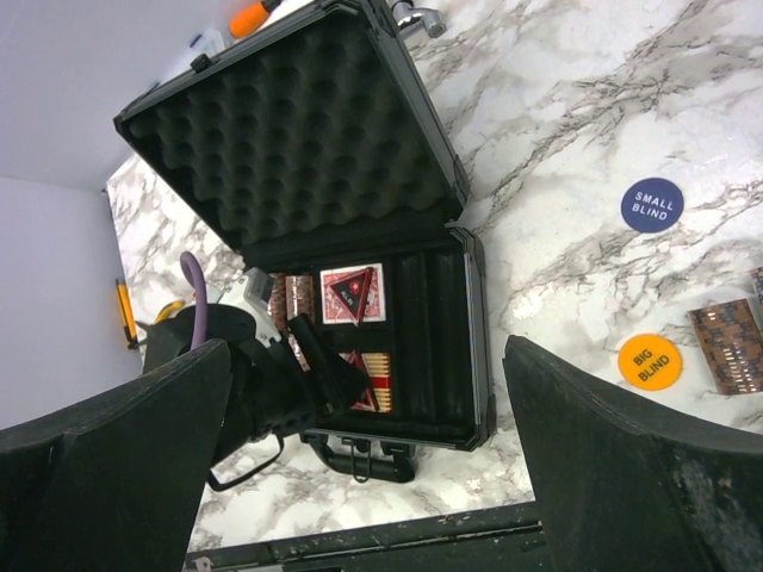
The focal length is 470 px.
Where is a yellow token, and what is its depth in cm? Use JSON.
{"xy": [650, 364], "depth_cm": 40.2}
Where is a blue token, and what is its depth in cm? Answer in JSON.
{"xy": [652, 203], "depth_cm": 40.2}
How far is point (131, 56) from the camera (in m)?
0.690
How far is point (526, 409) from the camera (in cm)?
12.6
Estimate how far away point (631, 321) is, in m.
0.413
